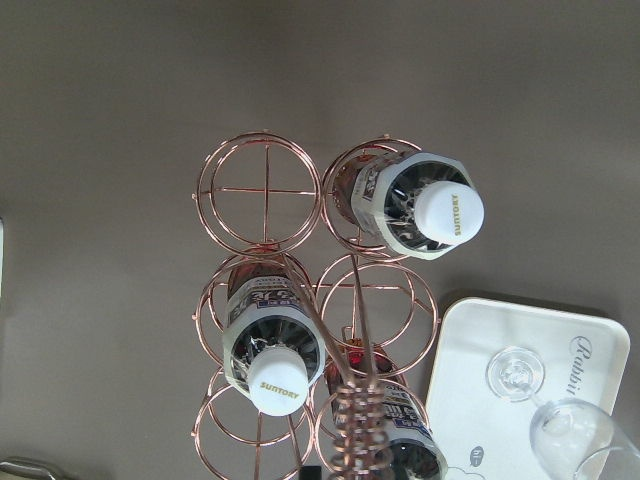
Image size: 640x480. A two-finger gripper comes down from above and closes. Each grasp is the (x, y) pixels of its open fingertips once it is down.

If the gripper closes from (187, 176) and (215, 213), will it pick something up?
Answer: No

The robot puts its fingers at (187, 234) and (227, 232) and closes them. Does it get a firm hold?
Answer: No

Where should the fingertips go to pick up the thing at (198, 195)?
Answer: [[181, 206], [221, 184]]

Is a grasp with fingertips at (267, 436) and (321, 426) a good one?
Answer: No

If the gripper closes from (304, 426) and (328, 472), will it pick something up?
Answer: No

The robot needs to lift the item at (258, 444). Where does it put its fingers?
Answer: [[267, 428], [276, 446]]

